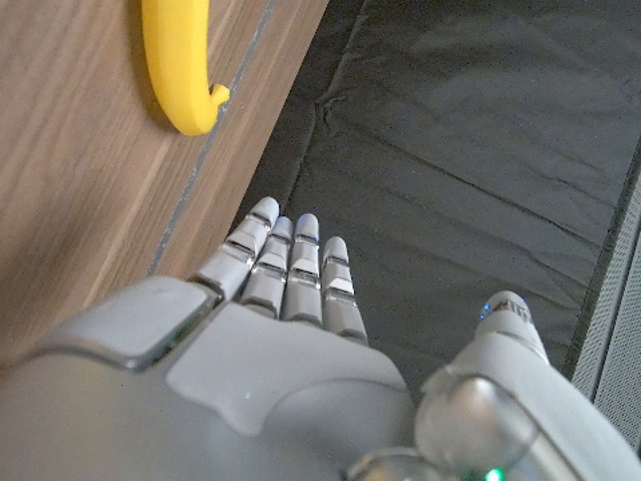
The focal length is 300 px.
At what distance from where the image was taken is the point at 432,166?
662 mm

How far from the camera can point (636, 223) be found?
1128 millimetres

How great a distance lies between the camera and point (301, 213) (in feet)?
2.06

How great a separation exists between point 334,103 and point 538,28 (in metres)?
0.53

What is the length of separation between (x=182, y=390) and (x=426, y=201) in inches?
26.33

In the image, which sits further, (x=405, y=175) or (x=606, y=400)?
(x=606, y=400)

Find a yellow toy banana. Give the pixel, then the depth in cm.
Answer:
(174, 67), 20.0 cm

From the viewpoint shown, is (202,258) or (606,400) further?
(606,400)

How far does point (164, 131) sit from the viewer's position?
25.9 centimetres

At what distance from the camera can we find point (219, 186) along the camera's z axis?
444mm

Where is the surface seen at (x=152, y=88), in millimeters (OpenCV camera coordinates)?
(-120, -100, 223)

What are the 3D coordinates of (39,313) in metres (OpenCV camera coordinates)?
(-0.185, 0.045, 0.202)

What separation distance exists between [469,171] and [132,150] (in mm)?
659

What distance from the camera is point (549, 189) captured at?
692mm

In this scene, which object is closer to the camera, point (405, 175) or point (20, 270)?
point (20, 270)

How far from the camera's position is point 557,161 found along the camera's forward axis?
27.41 inches

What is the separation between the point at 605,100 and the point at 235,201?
0.91 metres

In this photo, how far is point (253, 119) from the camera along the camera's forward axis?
46.8 centimetres
